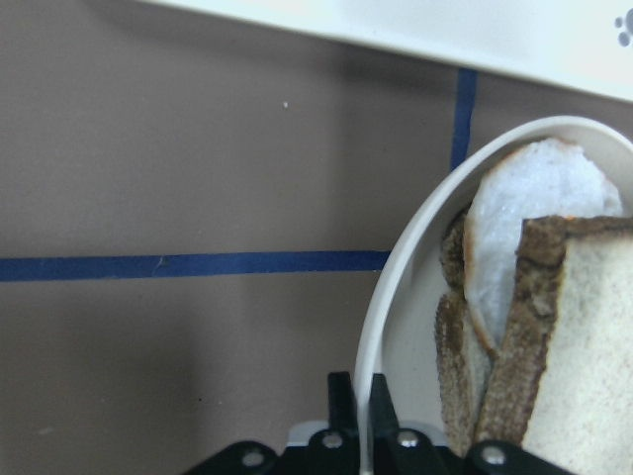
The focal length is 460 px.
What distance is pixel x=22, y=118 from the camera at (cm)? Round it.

18 centimeters.

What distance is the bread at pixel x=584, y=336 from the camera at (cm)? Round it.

16 centimeters.

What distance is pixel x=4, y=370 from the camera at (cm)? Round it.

19 centimeters.

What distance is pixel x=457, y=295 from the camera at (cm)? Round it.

19 centimeters.

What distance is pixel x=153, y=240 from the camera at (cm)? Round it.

20 centimeters.

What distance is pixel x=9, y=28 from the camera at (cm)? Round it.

17 centimeters.

